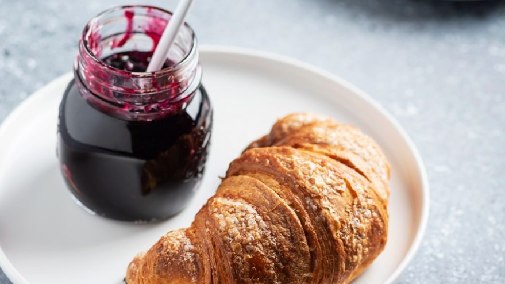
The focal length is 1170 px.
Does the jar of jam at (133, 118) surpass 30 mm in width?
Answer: yes
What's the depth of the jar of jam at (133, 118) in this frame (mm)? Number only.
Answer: 540
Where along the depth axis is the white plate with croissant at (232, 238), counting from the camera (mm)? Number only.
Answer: 515
